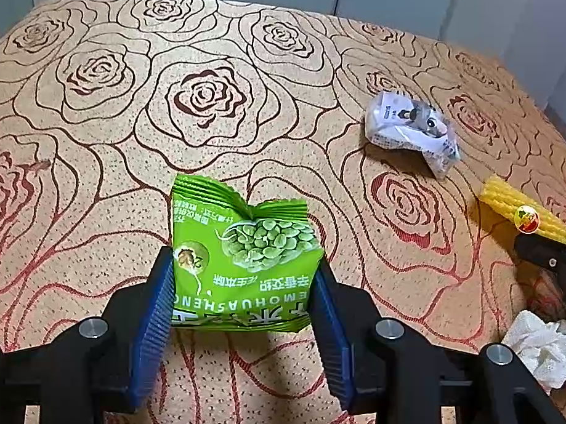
After rotating the image 180 degrees, would the white tissue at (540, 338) be shown lower than the white printed wrapper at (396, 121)?
Answer:
no
If the green snack packet at (246, 263) and the white printed wrapper were slid sideways until both sat on one line of sight from the camera, which would block the view of the other, the white printed wrapper or the green snack packet at (246, 263)?
Answer:
the green snack packet
In the camera image, which way should you move to go from the green snack packet at (246, 263) toward the white tissue, left or right?
Answer:
right
If I poke the left side of the white tissue, as seen in the image, does it move closer to the white printed wrapper?
Answer:
no
Suppose a bug flipped the camera feed horizontally. Would the white printed wrapper then show up to the left or right of the green snack packet at (246, 263)?
Answer:
left
Towing the white printed wrapper and the white tissue away from the lens together, is the white tissue the trailing one?
Answer:
yes
